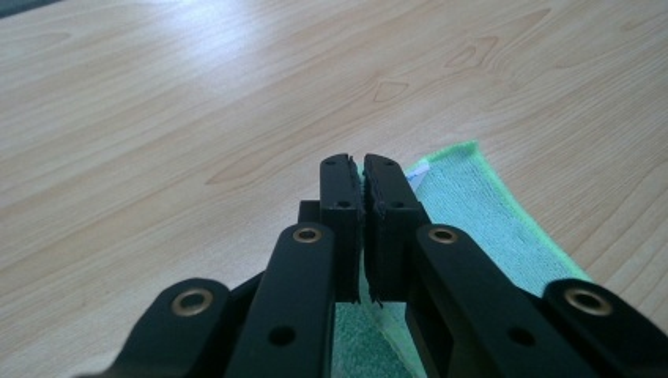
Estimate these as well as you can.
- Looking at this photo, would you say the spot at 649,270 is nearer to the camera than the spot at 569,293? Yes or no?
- No
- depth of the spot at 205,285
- ~0.065 m
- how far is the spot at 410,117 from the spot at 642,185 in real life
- ~0.158 m
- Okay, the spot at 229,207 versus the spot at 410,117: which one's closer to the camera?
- The spot at 229,207
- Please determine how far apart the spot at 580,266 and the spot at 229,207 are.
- ~0.206 m
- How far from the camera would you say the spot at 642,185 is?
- ~0.224 m
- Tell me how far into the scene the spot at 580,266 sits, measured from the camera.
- ~0.196 m
